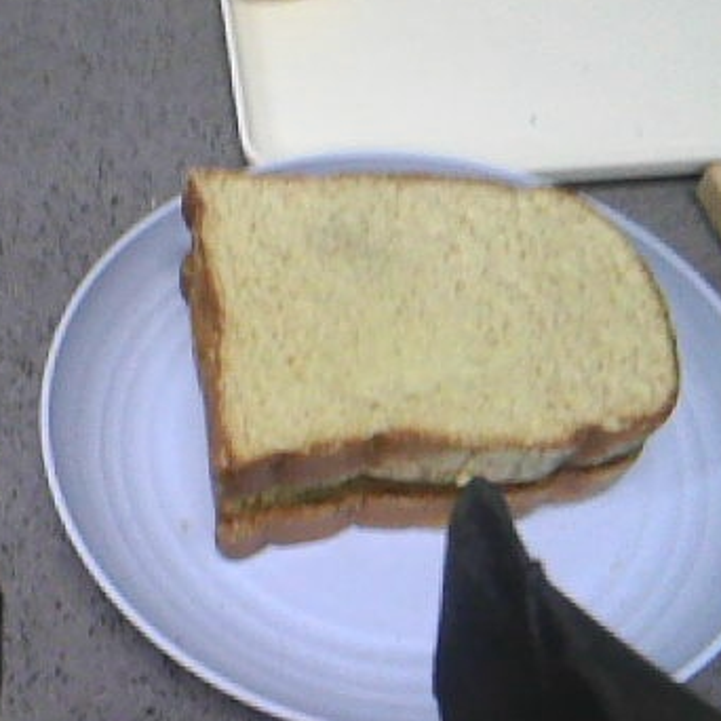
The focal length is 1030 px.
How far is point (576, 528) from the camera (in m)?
0.321
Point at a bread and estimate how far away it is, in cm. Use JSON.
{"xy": [410, 334], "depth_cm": 29.7}
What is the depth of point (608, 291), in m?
0.316
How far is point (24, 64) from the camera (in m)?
0.471
